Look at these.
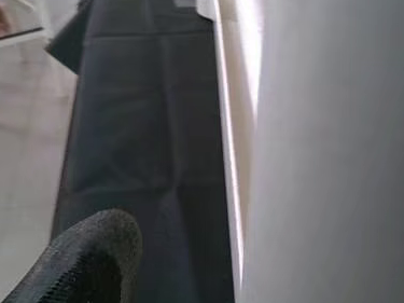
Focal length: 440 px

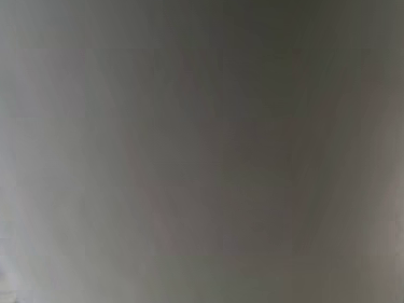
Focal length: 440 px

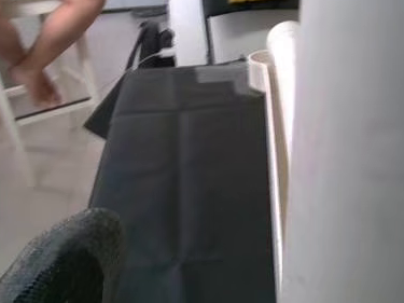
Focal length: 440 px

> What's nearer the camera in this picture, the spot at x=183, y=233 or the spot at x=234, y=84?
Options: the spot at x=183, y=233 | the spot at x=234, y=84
the spot at x=183, y=233
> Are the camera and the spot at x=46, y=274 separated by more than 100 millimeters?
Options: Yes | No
No
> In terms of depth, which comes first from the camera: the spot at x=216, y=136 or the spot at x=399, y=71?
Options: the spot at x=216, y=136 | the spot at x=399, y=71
the spot at x=399, y=71
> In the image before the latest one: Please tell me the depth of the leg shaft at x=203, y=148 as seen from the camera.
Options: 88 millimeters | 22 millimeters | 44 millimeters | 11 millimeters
44 millimeters
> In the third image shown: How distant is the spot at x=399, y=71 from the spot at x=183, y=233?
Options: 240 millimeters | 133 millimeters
240 millimeters
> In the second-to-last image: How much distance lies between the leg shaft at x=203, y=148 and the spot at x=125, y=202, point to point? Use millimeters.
10 millimeters
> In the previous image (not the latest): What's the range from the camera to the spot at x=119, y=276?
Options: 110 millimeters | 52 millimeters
52 millimeters
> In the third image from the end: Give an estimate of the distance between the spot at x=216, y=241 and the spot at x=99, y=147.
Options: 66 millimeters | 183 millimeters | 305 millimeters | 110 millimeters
110 millimeters
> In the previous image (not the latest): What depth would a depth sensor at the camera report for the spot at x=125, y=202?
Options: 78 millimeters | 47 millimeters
47 millimeters
